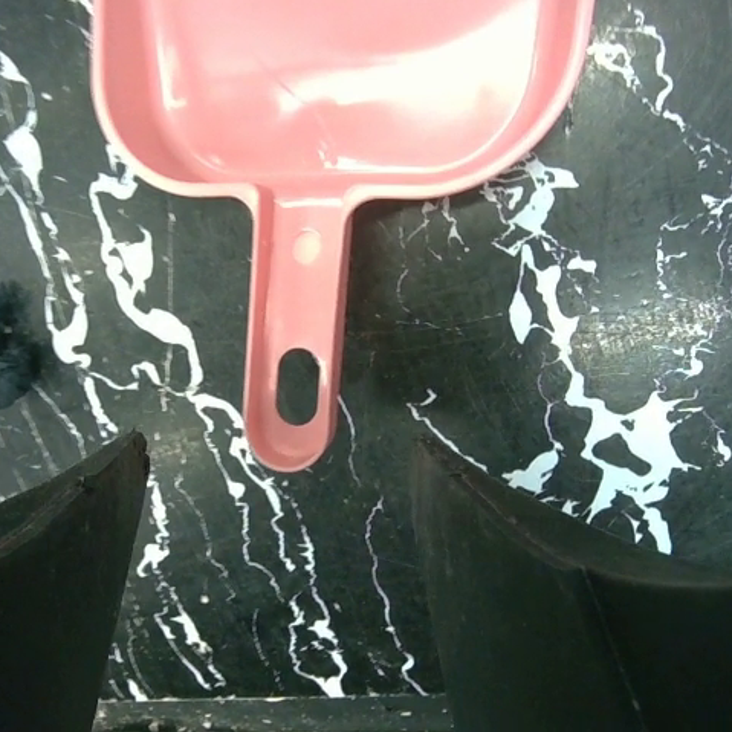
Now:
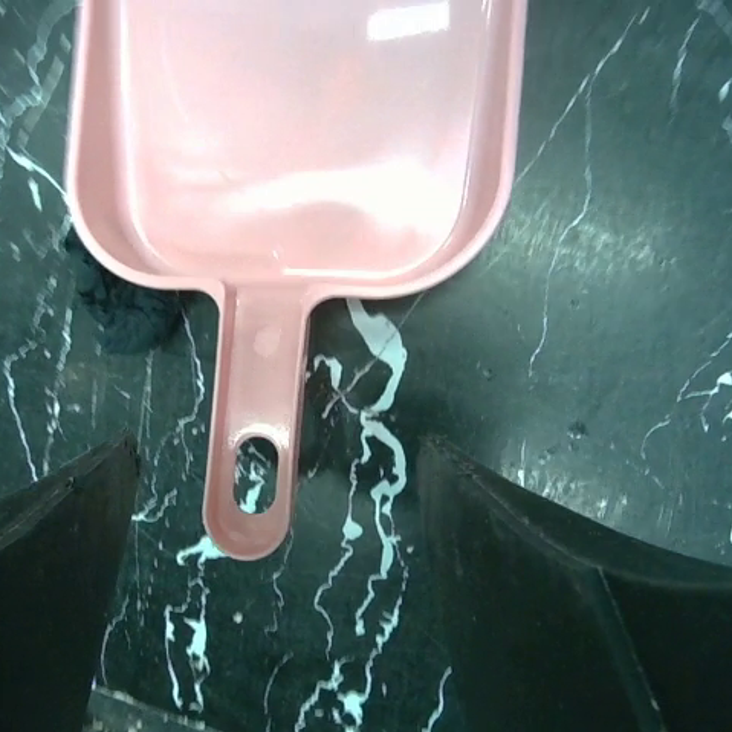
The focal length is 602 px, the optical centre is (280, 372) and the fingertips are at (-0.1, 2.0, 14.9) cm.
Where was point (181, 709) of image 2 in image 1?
[211, 691]
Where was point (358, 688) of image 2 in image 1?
[318, 614]
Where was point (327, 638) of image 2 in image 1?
[272, 584]
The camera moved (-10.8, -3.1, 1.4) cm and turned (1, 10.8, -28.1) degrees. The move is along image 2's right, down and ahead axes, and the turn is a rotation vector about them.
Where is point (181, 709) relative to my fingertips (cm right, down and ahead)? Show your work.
In image 1: (211, 691)
Lens distortion: small
With the camera's turn undone = (211, 691) rotated by (-1, -10.8, 28.1) degrees = (-64, 621)
Disparity in x = -64 − 181 = -245 px
Pixels from centre = -64 − 280 = -344 px
Depth = (focal length × move right − pixels from centre × move ahead) ÷ disparity = (602 × (-10.8) − (-344) × 1.4) ÷ (-245) = (-6501.6 − (-481.6)) ÷ (-245) = -6020 ÷ (-245) = 24.6 cm
Right of the camera = (x − centre x) × depth ÷ focal length = (181 − 280) × 24.6 ÷ 602 = -4.0 cm
Down from the camera = (y − centre y) × depth ÷ focal length = (709 − 372) × 24.6 ÷ 602 = 13.8 cm
From the fingertips = (right, down, depth) − fingertips = (-4.0, 13.8, 24.6) − (-0.1, 2.0, 14.9) = (-3.9, 11.8, 9.7) cm
Would closing now pinch that exact spot? no
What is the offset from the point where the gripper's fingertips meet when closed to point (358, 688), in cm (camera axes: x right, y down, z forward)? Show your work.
In image 1: (318, 614)
Lens distortion: small
With the camera's turn undone = (318, 614) rotated by (-1, -10.8, 28.1) degrees = (83, 593)
Disparity in x = 83 − 358 = -275 px
Pixels from centre = 83 − 280 = -197 px
Depth = (focal length × move right − pixels from centre × move ahead) ÷ disparity = (602 × (-10.8) − (-197) × 1.4) ÷ (-275) = (-6501.6 − (-275.8)) ÷ (-275) = -6225.8 ÷ (-275) = 22.6 cm
Right of the camera ≈ 3.0 cm
Down from the camera ≈ 12.0 cm
From the fingertips = (right, down, depth) − fingertips = (3.0, 12.0, 22.6) − (-0.1, 2.0, 14.9) = (3.1, 10.0, 7.7) cm
Would closing now pinch that exact spot? no
